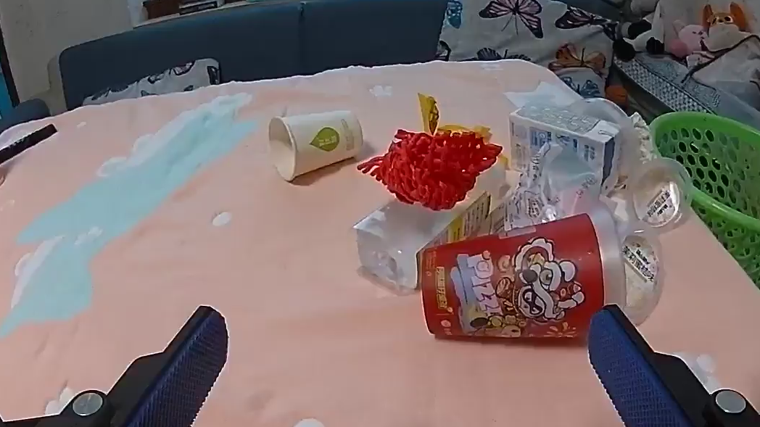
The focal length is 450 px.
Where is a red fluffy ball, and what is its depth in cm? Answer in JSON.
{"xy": [434, 167], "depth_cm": 29.1}
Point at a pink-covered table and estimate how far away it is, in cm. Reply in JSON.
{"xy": [260, 344], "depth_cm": 27.4}
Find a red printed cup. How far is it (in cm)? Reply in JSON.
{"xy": [514, 283], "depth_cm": 23.6}
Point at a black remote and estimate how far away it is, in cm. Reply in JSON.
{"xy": [25, 141], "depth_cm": 60.4}
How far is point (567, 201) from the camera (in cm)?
36.6
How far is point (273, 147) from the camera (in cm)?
47.6
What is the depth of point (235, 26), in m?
1.40
